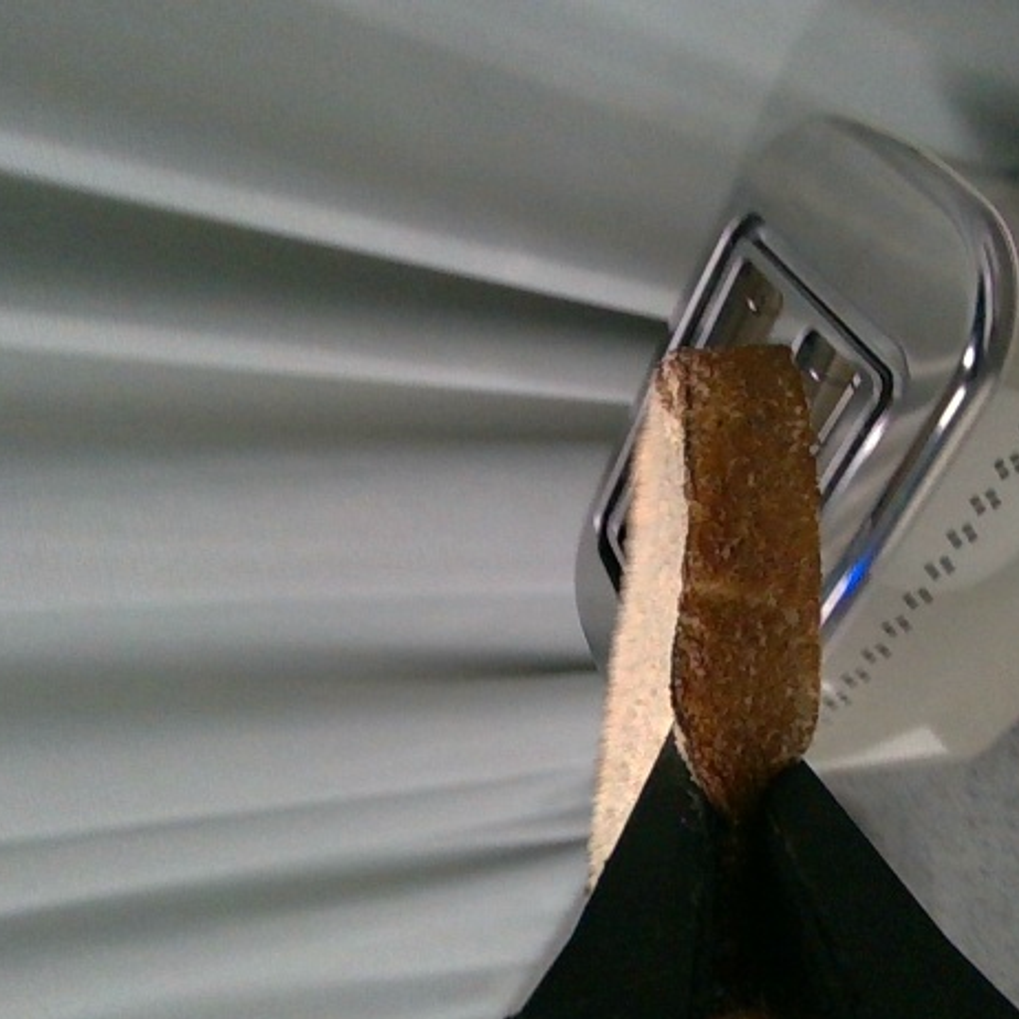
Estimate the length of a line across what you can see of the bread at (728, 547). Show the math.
True size: about 4.8 cm
Edge pixels: (702, 789), (751, 346)
Size in the image = sqrt((751 - 702)^2 + (789 - 346)^2) = 446 px
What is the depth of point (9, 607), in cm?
40.5
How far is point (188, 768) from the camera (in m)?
0.515
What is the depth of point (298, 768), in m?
0.550
